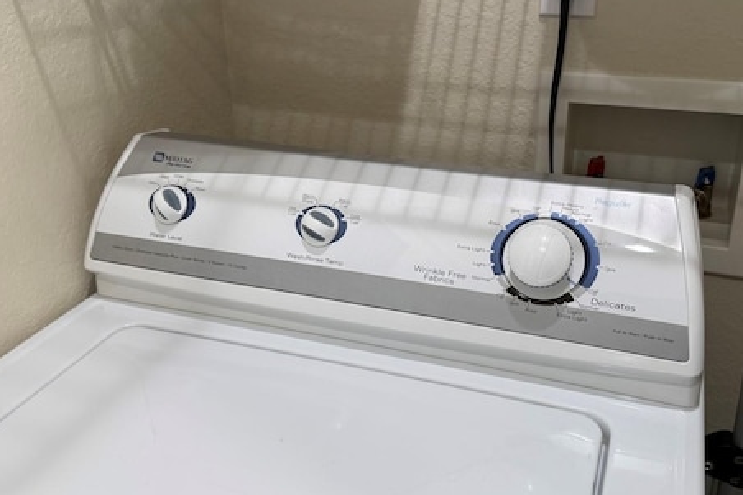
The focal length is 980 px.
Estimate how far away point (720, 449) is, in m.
1.039
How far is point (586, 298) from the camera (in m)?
0.980
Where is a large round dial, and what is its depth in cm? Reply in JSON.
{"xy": [544, 257], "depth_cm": 96.0}
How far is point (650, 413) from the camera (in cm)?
95.4
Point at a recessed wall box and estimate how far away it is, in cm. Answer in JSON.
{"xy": [679, 148], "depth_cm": 125.2}
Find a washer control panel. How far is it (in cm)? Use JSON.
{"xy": [413, 239], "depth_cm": 102.4}
